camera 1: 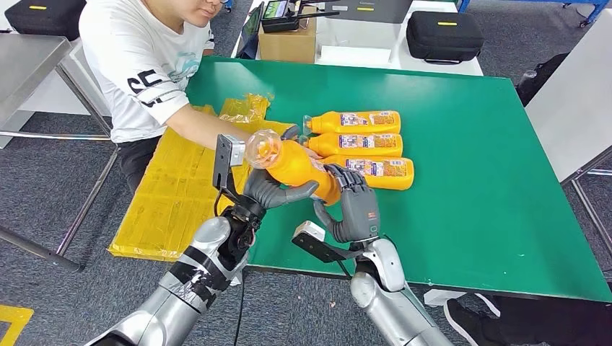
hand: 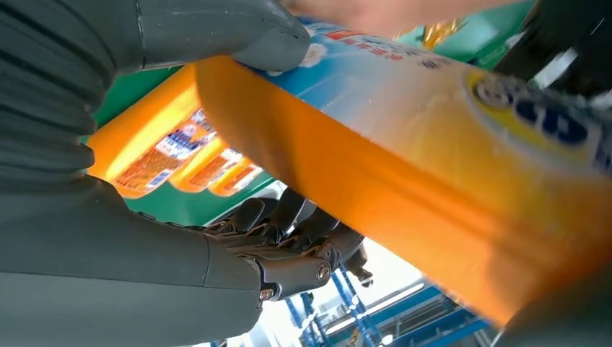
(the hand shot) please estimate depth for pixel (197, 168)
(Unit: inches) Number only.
15.5
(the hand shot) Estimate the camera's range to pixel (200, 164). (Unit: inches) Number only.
15.4
